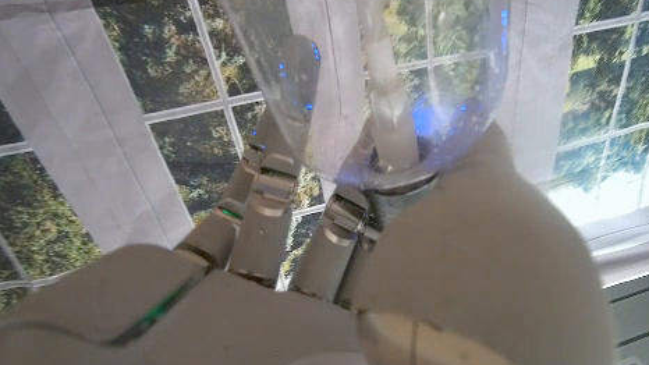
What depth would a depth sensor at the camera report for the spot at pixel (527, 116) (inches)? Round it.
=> 23
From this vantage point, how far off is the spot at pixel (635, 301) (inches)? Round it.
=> 55
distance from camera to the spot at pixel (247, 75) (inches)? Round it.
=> 20
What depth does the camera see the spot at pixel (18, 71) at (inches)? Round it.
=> 18
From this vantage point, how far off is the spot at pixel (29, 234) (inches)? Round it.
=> 21
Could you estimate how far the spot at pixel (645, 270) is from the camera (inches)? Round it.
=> 30
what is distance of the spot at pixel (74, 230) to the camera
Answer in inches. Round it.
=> 22
